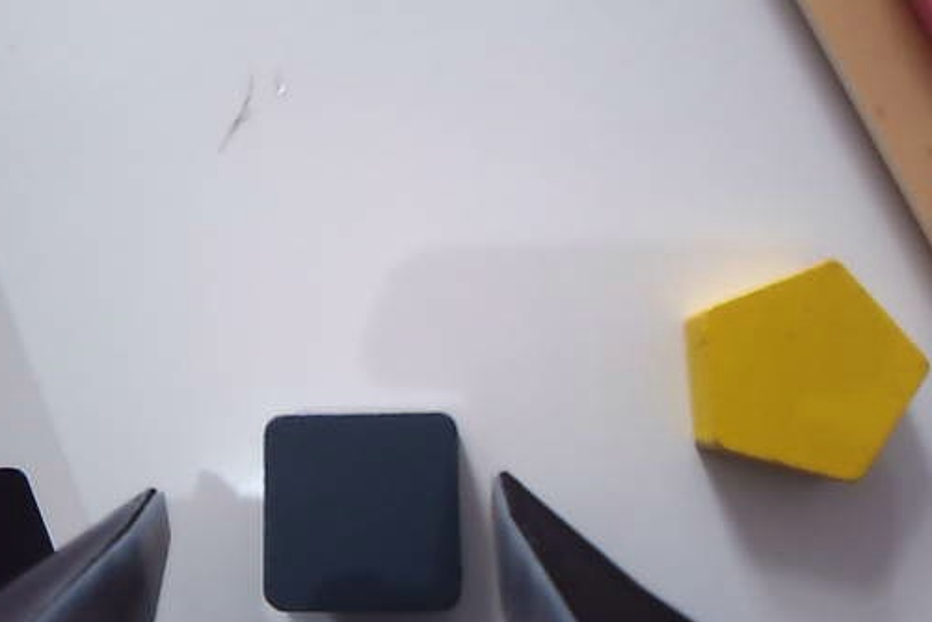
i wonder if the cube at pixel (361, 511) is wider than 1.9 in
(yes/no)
No

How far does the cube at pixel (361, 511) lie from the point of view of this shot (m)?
0.138 m

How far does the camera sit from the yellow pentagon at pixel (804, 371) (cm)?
13.5 cm

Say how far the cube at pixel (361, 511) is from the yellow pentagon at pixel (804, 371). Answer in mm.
74 mm

